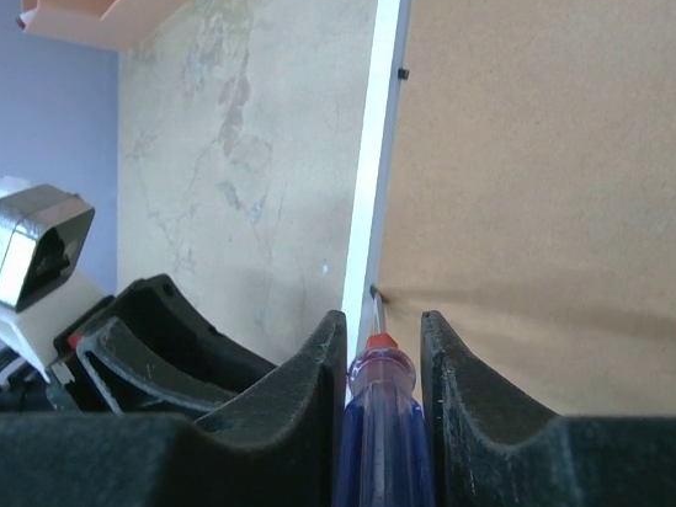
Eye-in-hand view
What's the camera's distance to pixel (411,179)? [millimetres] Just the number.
228
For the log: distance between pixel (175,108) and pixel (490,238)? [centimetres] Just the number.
35.9
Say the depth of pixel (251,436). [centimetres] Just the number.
6.5
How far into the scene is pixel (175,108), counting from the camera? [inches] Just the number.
18.6
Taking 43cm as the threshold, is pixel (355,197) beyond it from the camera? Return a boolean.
false
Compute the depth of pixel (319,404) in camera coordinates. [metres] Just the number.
0.087
